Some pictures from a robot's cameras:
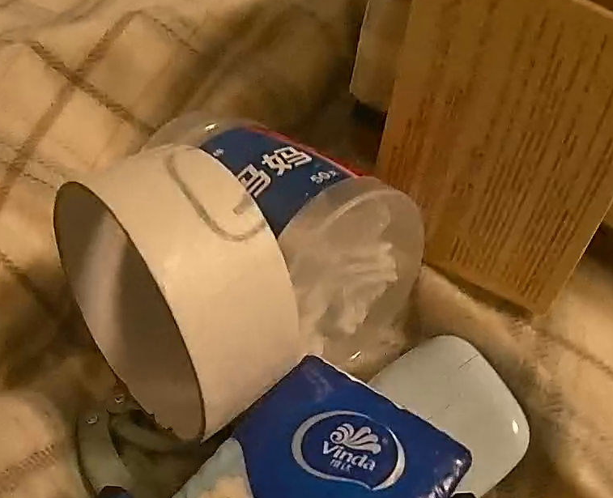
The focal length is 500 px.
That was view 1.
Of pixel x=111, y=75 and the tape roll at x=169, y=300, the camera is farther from pixel x=111, y=75.
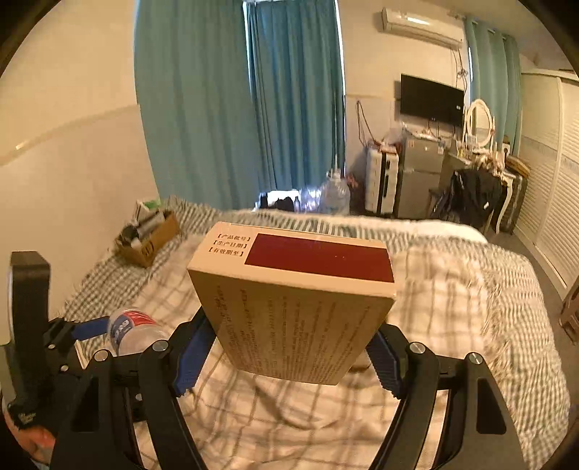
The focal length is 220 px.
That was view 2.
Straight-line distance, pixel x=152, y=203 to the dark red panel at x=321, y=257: 78.9 cm.
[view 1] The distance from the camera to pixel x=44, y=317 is 16.4 cm.
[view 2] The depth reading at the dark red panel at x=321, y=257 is 7.9 cm.
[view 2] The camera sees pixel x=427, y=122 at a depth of 171.7 cm.
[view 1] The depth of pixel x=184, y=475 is 13.7 cm.
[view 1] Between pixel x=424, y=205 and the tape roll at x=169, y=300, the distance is 9.7 cm.
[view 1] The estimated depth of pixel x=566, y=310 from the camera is 16.9 cm.
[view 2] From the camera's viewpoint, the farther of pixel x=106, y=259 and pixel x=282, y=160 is pixel x=282, y=160.
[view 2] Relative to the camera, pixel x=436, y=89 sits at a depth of 145.4 cm.
